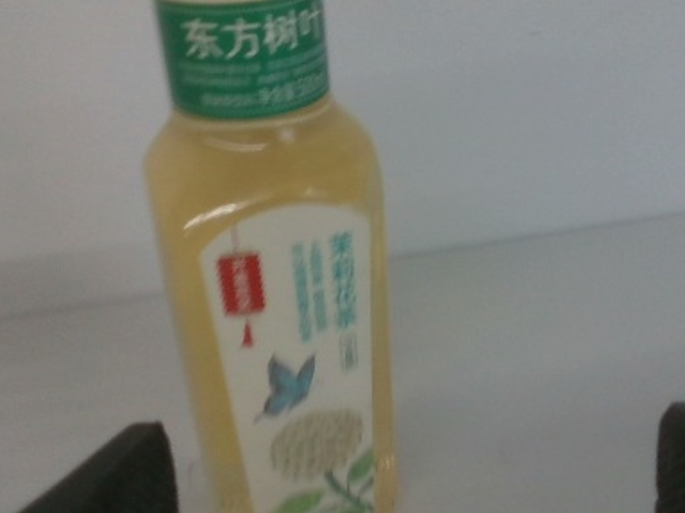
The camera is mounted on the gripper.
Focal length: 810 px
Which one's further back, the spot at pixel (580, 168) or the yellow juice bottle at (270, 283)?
It would be the spot at pixel (580, 168).
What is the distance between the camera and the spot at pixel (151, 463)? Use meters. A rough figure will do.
Roughly 0.11 m from the viewpoint.
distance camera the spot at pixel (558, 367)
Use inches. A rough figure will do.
Close to 14 in.
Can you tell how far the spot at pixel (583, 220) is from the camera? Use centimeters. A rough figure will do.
Estimated at 44 cm.
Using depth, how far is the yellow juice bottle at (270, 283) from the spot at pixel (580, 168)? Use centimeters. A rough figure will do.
Best guess: 26 cm.
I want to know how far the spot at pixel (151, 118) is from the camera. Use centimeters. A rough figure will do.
Roughly 37 cm.
